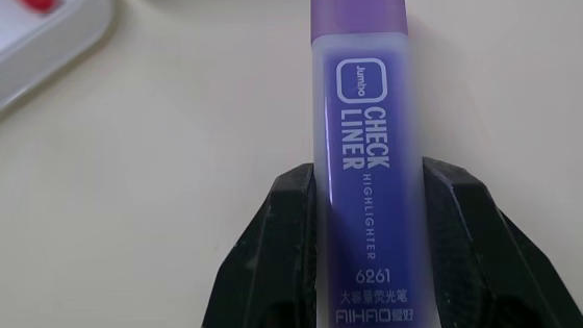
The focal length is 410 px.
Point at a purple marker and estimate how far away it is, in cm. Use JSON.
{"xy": [373, 297], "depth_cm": 7.9}
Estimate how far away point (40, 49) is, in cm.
14.1
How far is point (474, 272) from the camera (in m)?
0.062
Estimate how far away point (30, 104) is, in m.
0.136
